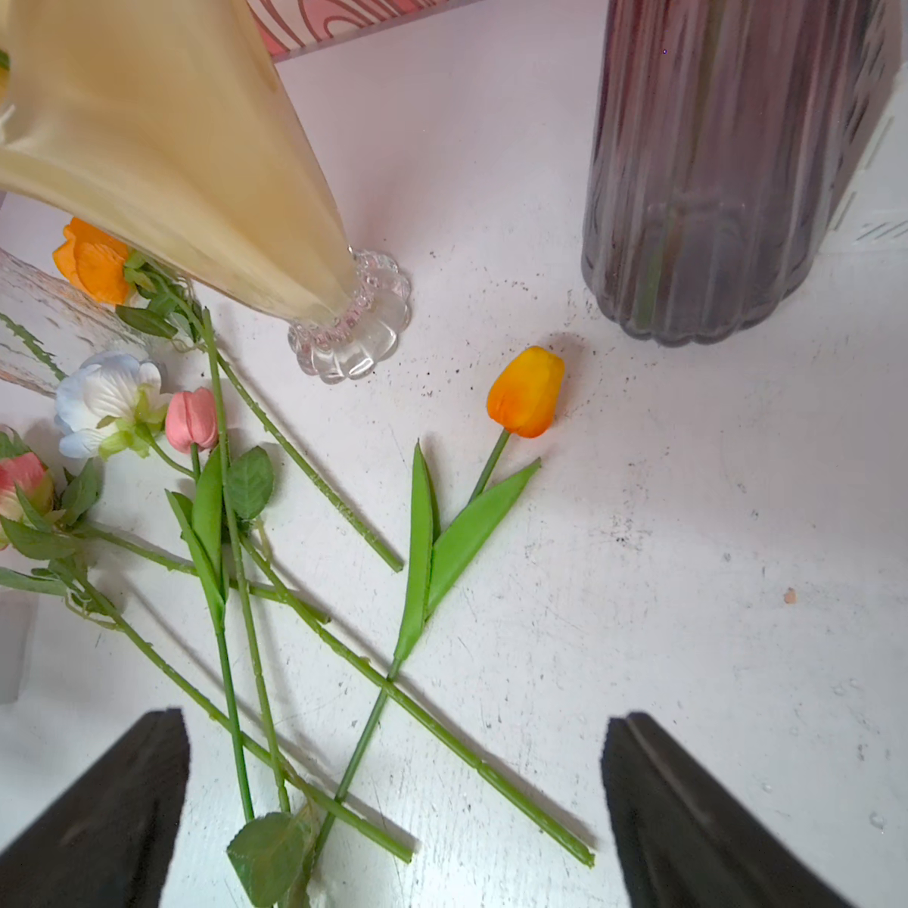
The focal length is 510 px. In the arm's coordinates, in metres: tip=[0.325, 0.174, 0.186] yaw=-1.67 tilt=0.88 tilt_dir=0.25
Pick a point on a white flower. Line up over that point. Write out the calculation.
White flower: at (108, 395)
Spot straight below the gripper: (543, 686)
Error right in the picture ~ -0.282 m
Error up in the picture ~ 0.171 m
Picture right, in the arm's axes = (cos(yaw), sin(yaw)) = (cos(-1.67), sin(-1.67)) = (-0.099, -0.995)
Picture up, in the arm's axes = (-sin(yaw), cos(yaw)) = (0.995, -0.099)
Move = error right * picture right + error up * picture up = -0.282 * (-0.099, -0.995) + 0.171 * (0.995, -0.099) = (0.198, 0.264) m
Target = tip + move = (0.325, 0.174) + (0.198, 0.264) = (0.523, 0.438) m
Distance to move = sqrt(0.198**2 + 0.264**2) = 0.330 m
Lined up before the move (within 0.02 m)? 0.330 >= 0.02, so no
